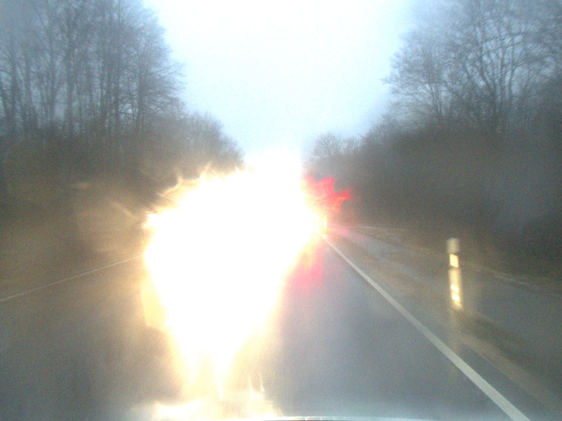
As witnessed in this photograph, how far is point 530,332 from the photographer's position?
770 cm

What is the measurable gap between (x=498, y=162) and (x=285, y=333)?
97.9 ft

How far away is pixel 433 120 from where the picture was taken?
33303mm

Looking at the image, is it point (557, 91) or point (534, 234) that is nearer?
point (557, 91)

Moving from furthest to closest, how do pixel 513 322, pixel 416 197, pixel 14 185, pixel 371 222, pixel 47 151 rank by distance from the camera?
pixel 371 222 > pixel 416 197 > pixel 47 151 > pixel 14 185 > pixel 513 322

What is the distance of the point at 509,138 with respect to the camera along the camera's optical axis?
32044 mm

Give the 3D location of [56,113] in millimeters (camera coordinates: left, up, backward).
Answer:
(12436, 5149, -31977)

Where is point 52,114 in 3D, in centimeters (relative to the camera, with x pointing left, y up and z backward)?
(1263, 509, -3191)

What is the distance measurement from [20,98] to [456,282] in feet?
88.9

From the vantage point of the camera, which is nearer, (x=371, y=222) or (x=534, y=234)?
(x=534, y=234)

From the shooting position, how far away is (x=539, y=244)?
22.4 m

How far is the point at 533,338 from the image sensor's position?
280 inches

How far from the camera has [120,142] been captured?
32.1 m

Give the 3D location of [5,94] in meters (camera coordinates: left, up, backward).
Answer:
(16.80, 6.77, -35.33)

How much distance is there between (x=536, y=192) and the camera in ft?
70.8

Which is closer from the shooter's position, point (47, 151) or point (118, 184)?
point (47, 151)

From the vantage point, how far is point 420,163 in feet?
154

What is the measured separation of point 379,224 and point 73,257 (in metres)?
36.3

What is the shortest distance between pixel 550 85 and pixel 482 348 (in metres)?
17.5

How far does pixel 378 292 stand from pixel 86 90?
27.3m

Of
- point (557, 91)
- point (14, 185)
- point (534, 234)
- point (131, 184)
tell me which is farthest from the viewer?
point (131, 184)

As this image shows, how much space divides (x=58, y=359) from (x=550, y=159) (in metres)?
22.0

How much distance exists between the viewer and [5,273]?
19118mm
